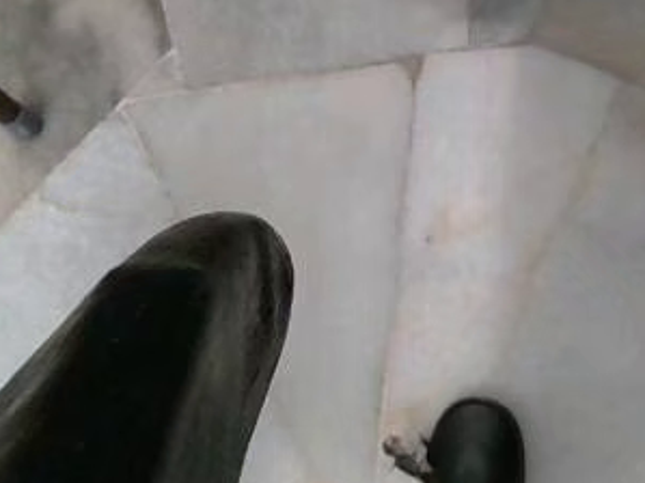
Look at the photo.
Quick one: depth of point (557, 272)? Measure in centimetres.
Looks like 63.0 centimetres.
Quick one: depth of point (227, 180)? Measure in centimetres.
Looks like 70.1 centimetres.
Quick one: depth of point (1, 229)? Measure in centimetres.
Looks like 74.7 centimetres.
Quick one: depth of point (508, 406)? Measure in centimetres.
Looks like 63.1 centimetres.
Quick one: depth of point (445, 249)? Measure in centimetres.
Looks like 65.3 centimetres.
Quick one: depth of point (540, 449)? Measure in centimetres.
Looks like 62.3 centimetres.
